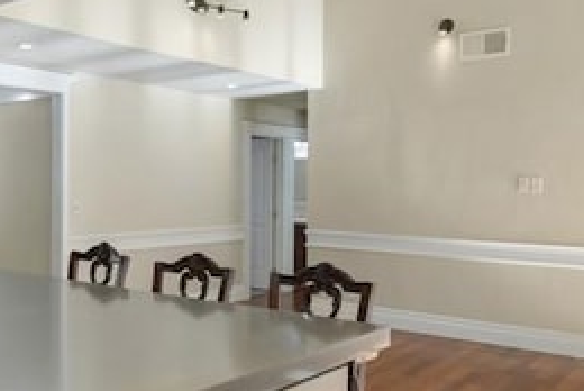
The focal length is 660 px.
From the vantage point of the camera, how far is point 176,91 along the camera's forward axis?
6549mm

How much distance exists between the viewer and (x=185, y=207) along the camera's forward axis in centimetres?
666

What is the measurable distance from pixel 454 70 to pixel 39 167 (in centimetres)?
365

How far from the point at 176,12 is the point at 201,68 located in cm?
62

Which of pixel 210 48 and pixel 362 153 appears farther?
pixel 362 153

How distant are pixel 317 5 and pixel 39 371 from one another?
230 inches

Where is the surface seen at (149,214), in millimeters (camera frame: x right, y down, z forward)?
(-1388, 185, 6230)

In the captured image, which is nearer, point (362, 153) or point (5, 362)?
point (5, 362)

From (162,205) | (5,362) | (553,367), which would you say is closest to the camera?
(5,362)

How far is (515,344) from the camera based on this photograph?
5.92 m

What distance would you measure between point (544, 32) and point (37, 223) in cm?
436

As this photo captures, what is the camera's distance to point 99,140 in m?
5.67

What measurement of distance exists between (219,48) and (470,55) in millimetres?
2106

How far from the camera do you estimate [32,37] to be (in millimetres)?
4119

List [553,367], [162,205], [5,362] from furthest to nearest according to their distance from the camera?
1. [162,205]
2. [553,367]
3. [5,362]

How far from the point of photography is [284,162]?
8.53 m

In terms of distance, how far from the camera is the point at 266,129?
8.02 m

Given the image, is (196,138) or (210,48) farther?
(196,138)

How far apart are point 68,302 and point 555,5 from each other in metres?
4.80

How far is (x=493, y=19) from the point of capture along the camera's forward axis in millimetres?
5956

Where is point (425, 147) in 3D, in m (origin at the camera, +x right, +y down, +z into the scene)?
(1.08, -0.43, 6.27)

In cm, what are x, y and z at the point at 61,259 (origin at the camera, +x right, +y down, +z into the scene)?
(-193, 54, 525)

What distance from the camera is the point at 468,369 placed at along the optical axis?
5.09 metres
